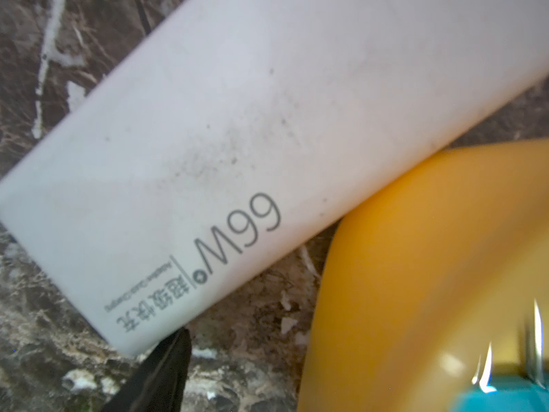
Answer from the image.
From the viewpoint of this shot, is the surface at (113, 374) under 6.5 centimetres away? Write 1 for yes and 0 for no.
0

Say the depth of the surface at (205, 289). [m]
0.063 metres

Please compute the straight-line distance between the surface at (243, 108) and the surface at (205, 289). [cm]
4.6 centimetres

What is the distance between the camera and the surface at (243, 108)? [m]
0.055 metres

